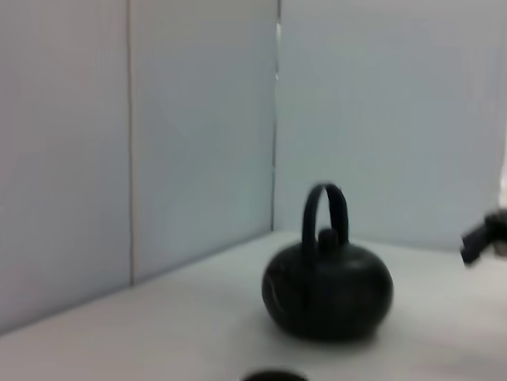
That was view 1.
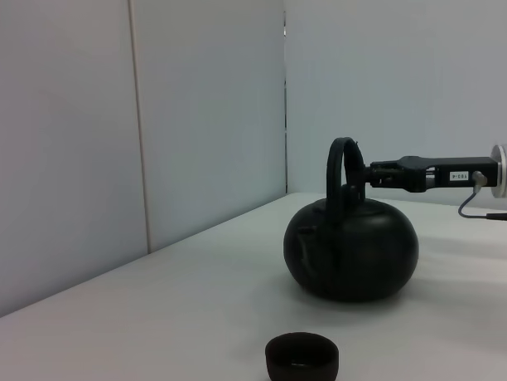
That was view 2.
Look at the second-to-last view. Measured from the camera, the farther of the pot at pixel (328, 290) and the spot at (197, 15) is the spot at (197, 15).
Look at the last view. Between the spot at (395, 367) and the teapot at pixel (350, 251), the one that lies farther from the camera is the teapot at pixel (350, 251).
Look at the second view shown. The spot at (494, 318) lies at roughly 45.0 cm from the camera.
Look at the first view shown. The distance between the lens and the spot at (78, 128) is 57.0 cm.
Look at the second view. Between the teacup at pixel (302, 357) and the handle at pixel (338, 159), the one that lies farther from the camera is the handle.
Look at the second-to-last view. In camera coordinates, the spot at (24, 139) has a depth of 51.4 cm.
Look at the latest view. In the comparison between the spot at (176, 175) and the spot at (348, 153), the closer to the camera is the spot at (348, 153).
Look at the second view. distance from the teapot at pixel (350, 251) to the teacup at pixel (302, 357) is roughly 11.9 cm
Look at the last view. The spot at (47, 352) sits 42.2 cm from the camera.
